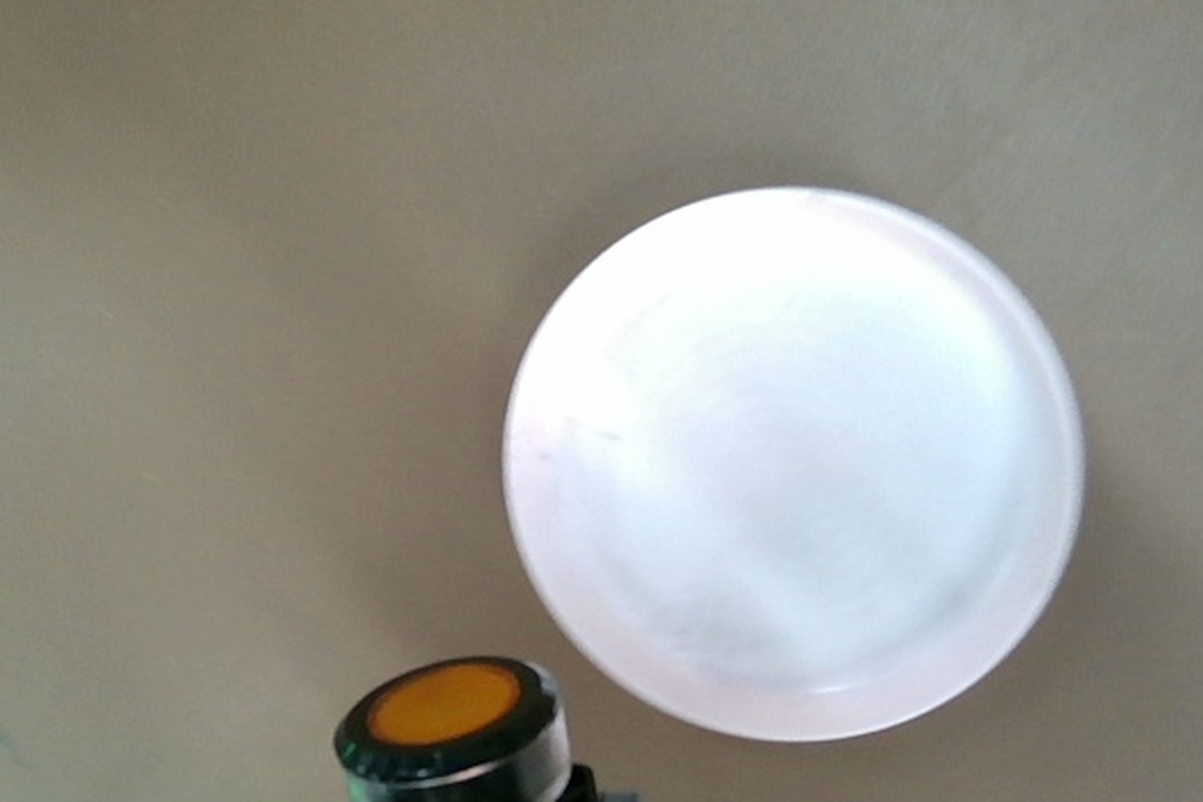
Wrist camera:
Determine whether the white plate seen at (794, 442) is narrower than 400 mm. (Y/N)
Y.
